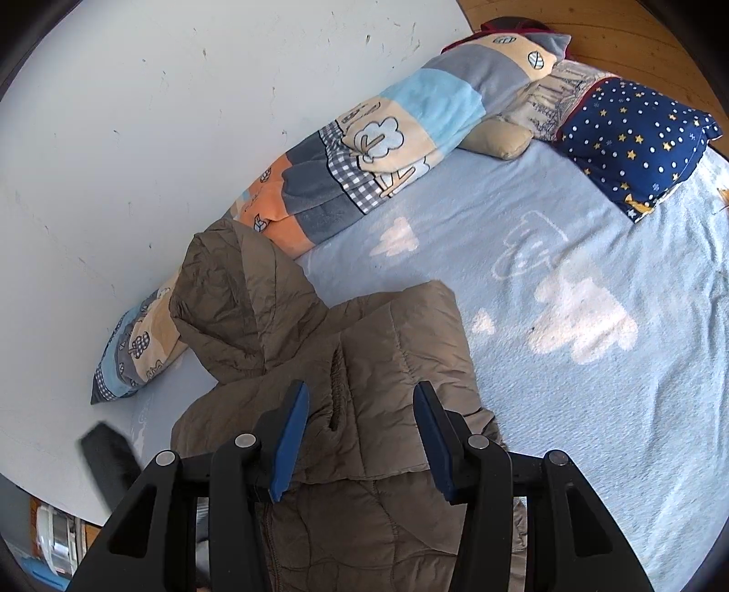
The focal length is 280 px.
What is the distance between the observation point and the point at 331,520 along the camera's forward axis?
21.6 centimetres

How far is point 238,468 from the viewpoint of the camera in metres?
0.06

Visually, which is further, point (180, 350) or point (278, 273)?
point (180, 350)

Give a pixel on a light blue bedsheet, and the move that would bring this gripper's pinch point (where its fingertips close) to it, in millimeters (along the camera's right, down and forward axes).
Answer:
(569, 250), offset (251, -112, 133)

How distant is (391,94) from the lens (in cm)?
46.7

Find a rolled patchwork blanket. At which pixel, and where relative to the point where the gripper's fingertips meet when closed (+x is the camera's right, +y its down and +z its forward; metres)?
[364,150], offset (0.006, -0.341, 0.330)

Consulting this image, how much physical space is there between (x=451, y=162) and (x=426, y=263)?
27.6 cm

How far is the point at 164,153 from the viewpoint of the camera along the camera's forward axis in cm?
69.6

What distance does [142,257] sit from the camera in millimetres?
933

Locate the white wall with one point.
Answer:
(136,114)

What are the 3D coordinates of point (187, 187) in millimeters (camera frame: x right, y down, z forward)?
(-639, -465, 815)

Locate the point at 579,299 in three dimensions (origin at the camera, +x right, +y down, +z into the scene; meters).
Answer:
(0.231, -0.014, 0.229)

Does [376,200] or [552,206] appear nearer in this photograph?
[552,206]

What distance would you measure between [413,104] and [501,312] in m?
0.41

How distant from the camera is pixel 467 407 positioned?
217 mm

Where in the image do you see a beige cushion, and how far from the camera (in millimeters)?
(506, 136), 395 millimeters

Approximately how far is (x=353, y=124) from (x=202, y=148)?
60.5 cm

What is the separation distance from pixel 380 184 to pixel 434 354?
0.39m

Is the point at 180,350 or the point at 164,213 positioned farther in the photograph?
the point at 164,213

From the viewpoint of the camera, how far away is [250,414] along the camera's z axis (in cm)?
30.6

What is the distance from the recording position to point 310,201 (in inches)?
20.72

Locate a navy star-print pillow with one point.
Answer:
(638, 136)
